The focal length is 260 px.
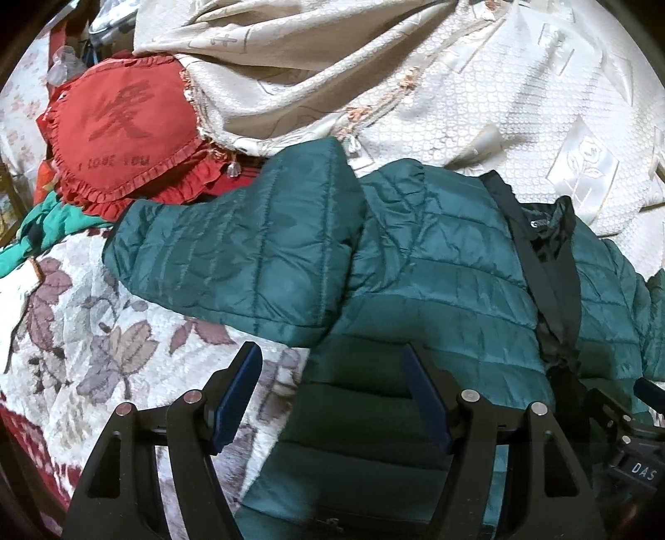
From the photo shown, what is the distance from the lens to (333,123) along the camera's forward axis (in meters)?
0.294

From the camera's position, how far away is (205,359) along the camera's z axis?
20.1 cm

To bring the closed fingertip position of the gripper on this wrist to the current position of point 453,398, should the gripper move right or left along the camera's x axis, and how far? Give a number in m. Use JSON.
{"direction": "right", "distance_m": 0.040}

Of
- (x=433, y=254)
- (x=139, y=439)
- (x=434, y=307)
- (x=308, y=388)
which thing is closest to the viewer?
(x=139, y=439)

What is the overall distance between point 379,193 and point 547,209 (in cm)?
25.1

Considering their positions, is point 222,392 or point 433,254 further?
point 433,254

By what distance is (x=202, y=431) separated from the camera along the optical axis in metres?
0.061

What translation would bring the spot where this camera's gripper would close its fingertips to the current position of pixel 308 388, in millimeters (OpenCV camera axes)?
(-16, 39, 30)

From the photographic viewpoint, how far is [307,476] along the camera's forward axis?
113 millimetres

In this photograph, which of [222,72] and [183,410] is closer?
[183,410]

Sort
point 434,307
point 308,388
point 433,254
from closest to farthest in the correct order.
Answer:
point 308,388 → point 434,307 → point 433,254

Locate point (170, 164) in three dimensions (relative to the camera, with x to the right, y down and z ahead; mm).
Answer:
(-246, -173, 302)

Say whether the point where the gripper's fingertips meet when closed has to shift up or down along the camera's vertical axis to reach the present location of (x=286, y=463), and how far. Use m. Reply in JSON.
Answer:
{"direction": "down", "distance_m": 0.073}

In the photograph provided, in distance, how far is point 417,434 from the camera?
13.1cm

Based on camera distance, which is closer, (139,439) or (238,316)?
(139,439)

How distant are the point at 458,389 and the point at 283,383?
0.145 meters

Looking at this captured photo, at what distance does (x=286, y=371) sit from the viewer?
195 millimetres

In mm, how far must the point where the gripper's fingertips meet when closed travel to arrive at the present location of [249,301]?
68

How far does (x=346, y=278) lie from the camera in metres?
0.193

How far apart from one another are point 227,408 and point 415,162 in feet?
0.936

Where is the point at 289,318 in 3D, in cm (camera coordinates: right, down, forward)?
(-2.8, 2.6, 16.4)

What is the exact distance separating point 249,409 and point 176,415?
114 mm

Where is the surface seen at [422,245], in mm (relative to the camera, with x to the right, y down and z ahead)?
(91, -34, 248)

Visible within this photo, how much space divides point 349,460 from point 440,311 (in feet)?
0.473

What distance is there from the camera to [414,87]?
256 mm

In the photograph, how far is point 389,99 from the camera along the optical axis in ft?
0.900

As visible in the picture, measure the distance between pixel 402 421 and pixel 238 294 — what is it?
137 millimetres
